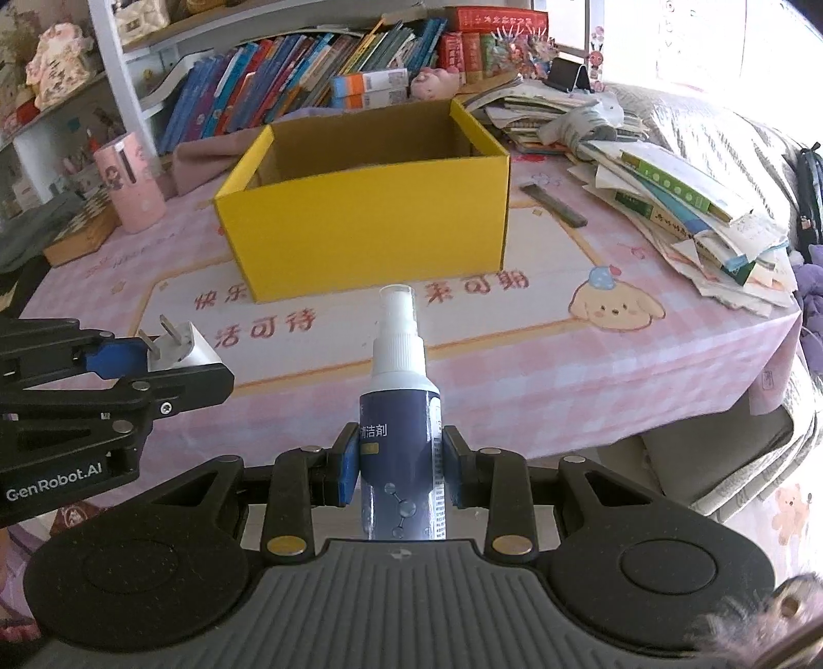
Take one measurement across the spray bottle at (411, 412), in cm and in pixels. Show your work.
True size ≈ 2.9 cm
Endpoints: (359, 414), (441, 411)
Apparent size = sqrt((441 - 359)^2 + (414 - 411)^2) = 82 px
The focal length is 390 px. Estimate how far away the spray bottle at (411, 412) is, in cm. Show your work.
Depth = focal length * true size / apparent size = 390 * 2.9 / 82 = 13.8 cm
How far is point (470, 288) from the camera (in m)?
0.345
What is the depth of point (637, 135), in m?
0.488
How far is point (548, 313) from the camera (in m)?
0.317
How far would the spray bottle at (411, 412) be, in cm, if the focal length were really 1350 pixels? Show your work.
Depth = focal length * true size / apparent size = 1350 * 2.9 / 82 = 47.7 cm
